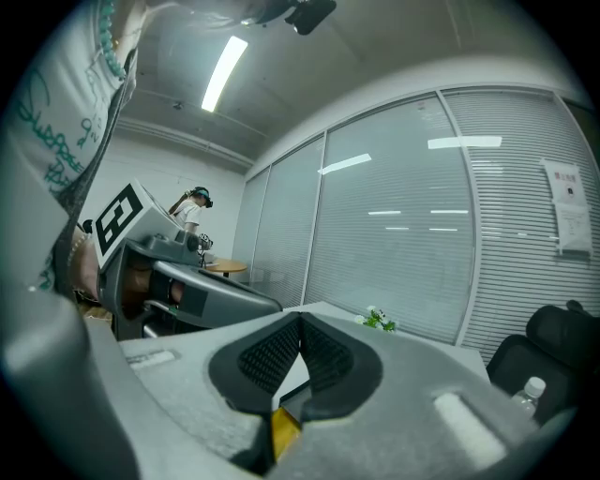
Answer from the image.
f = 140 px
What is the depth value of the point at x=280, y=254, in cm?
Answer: 155.4 cm
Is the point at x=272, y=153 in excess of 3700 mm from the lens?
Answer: no
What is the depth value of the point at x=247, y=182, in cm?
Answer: 289.3 cm
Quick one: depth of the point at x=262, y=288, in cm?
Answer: 173.9 cm
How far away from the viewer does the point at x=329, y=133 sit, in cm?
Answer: 127.5 cm
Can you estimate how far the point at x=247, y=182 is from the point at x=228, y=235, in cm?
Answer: 124.4 cm
